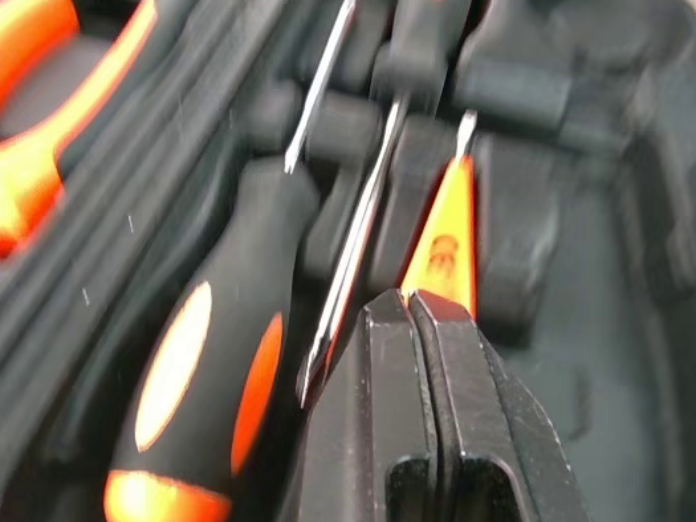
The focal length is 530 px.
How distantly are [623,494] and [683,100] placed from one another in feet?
0.388

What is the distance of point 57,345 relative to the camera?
0.093 metres

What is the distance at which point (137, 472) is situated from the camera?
0.084m

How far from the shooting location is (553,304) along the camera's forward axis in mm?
131

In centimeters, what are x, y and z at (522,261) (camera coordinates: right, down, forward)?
(3.9, 0.0, 11.6)

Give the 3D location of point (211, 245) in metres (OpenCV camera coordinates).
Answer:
(-0.030, -0.003, 0.117)

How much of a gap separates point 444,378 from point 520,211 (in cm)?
6.8

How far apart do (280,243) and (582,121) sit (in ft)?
0.342

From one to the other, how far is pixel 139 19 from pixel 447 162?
3.55 inches

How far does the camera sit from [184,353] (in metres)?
0.095

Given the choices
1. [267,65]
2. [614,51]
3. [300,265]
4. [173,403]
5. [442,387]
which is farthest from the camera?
[614,51]

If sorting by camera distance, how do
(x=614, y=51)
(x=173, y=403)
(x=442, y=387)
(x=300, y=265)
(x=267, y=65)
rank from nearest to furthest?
1. (x=442, y=387)
2. (x=173, y=403)
3. (x=300, y=265)
4. (x=267, y=65)
5. (x=614, y=51)

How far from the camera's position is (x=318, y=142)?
0.132 meters

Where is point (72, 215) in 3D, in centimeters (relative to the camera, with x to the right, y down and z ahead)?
(-5.6, -0.9, 10.8)

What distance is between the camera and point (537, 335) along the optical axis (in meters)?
0.126

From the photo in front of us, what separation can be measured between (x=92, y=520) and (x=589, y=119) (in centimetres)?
16.2

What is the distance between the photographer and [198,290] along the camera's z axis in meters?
0.104

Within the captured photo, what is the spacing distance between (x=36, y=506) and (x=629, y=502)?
0.366 feet

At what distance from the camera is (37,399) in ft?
0.289

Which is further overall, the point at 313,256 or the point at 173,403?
the point at 313,256

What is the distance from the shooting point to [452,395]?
0.064m

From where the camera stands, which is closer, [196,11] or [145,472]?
[145,472]

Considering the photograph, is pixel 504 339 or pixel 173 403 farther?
pixel 504 339
